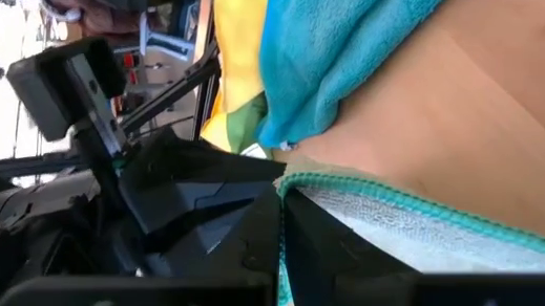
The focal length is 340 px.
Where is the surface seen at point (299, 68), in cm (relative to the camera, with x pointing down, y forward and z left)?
(-7.4, 29.7, -2.3)

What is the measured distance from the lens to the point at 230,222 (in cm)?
16.8

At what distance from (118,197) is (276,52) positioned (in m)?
0.21

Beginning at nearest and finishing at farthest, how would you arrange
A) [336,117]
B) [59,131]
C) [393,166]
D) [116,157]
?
[59,131], [116,157], [393,166], [336,117]

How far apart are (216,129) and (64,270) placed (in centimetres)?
34.3

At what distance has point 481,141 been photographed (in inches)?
7.08

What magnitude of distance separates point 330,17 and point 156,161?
0.541 feet

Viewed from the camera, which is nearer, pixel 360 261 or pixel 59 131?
pixel 360 261

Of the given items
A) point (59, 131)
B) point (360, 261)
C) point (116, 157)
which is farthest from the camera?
point (116, 157)

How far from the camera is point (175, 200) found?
159 mm

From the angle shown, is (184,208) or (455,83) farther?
(455,83)

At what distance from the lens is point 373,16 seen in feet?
0.73

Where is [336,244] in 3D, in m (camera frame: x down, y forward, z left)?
(0.018, 0.069, -0.013)

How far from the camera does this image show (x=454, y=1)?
18.3cm

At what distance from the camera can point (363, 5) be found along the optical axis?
22.1 cm

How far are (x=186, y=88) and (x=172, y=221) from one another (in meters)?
0.41

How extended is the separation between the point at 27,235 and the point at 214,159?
0.09m

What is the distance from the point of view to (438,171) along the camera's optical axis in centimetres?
20.6

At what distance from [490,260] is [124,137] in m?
0.18

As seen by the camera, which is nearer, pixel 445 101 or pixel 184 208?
pixel 184 208

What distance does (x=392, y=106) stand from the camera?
23.4 cm

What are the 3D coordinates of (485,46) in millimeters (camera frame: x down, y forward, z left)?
(-53, 171, -105)

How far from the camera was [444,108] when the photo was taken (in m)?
0.20
